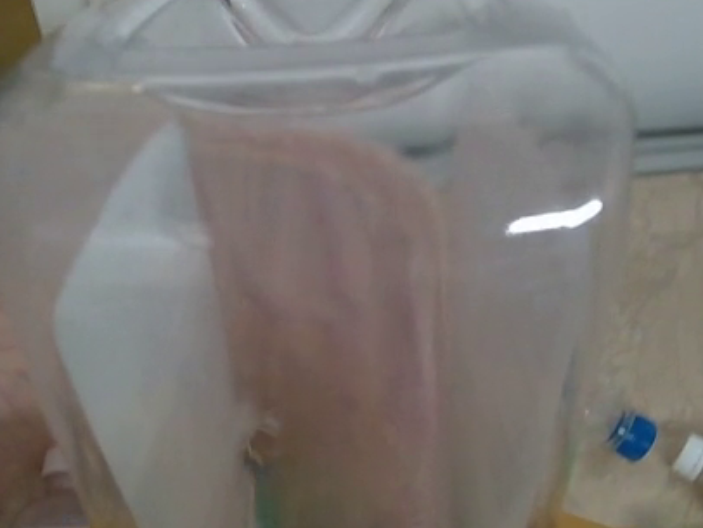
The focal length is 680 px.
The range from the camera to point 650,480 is 19.5 inches.
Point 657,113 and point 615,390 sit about 13.9 inches from each other.
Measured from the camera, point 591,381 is 20.8 inches away.
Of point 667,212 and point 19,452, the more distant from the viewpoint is point 667,212.
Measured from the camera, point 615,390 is 20.8 inches away.
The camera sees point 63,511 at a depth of 15.0 inches.
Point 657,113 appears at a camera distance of 28.9 inches.
